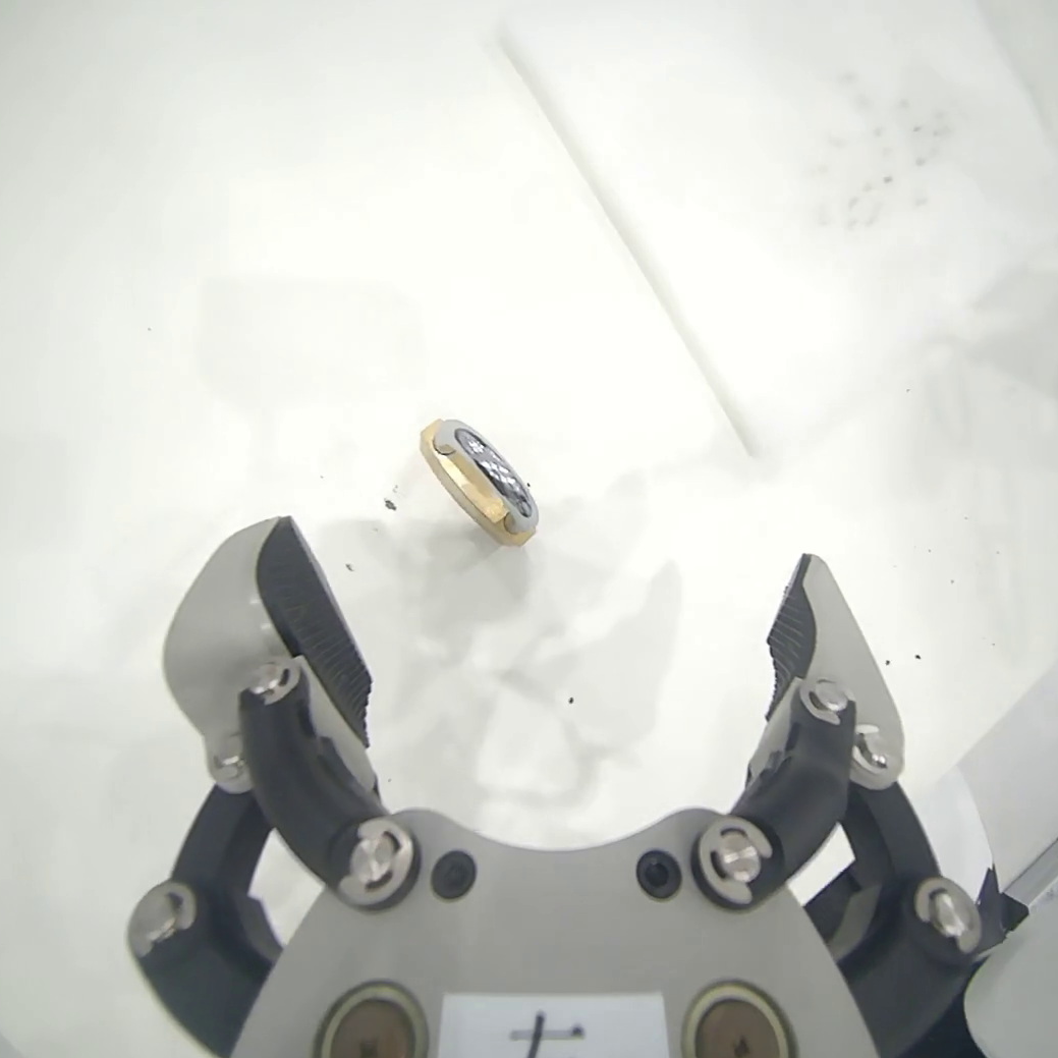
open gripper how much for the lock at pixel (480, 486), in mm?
21 millimetres.

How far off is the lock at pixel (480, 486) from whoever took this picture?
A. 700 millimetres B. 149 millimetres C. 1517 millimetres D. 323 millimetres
B. 149 millimetres

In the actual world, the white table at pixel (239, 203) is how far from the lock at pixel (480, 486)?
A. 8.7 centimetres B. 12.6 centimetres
B. 12.6 centimetres

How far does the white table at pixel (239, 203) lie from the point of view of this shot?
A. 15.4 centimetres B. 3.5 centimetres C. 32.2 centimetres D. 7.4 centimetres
A. 15.4 centimetres

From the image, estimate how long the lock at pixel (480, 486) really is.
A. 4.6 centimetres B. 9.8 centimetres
A. 4.6 centimetres

